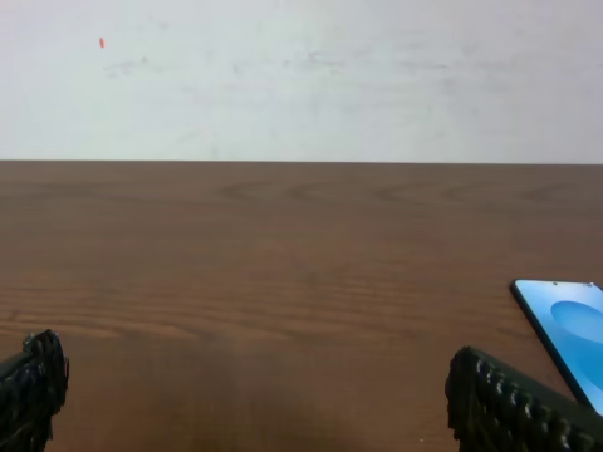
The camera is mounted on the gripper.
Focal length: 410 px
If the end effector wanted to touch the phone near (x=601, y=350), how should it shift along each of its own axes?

256 millimeters right, then 142 millimeters down, then 158 millimeters forward

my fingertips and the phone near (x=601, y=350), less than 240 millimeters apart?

No

